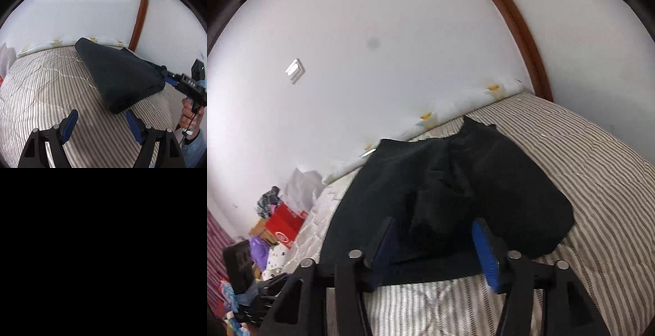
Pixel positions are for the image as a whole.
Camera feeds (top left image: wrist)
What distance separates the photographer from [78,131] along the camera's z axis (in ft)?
0.40

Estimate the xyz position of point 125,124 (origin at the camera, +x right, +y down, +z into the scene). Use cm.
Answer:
(4.9, 7.4, 14.9)

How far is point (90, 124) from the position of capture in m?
0.14

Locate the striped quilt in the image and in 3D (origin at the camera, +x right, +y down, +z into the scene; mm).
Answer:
[45,84], at (-159, -14, 181)

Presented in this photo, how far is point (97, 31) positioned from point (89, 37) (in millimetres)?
74

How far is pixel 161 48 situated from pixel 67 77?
0.71 m

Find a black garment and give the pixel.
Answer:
(120, 77)

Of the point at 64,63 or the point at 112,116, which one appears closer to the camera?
the point at 112,116

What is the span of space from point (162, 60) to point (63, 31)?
2.550 feet

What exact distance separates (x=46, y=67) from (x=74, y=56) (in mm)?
133

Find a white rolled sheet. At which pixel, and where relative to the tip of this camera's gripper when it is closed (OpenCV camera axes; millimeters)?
[51,42], offset (-299, -312, 213)

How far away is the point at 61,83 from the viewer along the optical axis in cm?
19.6

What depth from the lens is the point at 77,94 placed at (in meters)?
0.18

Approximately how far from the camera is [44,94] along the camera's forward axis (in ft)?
0.52

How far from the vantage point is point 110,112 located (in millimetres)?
165

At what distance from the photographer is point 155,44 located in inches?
19.32

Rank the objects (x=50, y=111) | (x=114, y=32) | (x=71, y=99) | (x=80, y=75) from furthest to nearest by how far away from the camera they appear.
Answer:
(x=114, y=32) → (x=80, y=75) → (x=71, y=99) → (x=50, y=111)

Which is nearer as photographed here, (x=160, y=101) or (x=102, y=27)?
(x=160, y=101)

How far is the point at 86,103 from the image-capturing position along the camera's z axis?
0.554 ft

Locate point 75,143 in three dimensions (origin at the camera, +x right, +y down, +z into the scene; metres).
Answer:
(-0.046, 0.092, 0.107)
